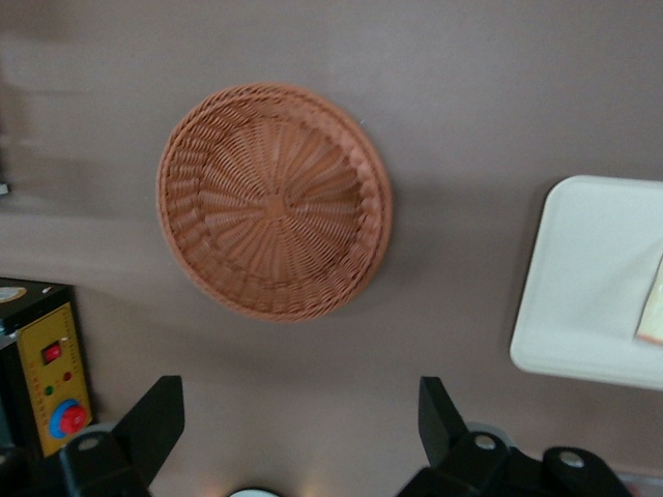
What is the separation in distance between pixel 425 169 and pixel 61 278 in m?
0.58

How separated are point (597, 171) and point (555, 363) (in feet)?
0.84

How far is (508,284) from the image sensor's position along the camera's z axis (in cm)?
52.2

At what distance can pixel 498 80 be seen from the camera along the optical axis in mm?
452

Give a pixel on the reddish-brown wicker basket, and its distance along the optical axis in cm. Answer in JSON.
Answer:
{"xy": [275, 202], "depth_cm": 52.6}

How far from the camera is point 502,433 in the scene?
59.2cm

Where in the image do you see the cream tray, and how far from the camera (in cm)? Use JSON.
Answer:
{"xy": [591, 281], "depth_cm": 50.2}

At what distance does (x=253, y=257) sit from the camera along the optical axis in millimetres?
554

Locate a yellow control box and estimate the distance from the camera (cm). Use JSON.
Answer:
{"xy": [46, 363], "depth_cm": 58.0}

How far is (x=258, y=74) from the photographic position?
0.49 meters

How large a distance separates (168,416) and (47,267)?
2.075ft

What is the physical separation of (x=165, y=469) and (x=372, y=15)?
2.625 ft

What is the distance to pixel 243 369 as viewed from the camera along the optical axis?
630 millimetres

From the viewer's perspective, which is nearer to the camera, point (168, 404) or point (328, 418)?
point (168, 404)

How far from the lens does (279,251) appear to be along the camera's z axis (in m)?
0.55

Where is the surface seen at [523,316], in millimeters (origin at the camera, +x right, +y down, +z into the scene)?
(250, 82, 528)

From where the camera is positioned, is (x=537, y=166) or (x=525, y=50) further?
(x=537, y=166)

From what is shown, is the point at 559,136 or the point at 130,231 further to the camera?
the point at 130,231

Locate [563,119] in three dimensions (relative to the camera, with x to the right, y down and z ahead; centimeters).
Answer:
(26.0, -15.3, 45.3)

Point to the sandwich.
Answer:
(654, 307)

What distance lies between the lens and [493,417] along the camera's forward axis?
1.927 feet
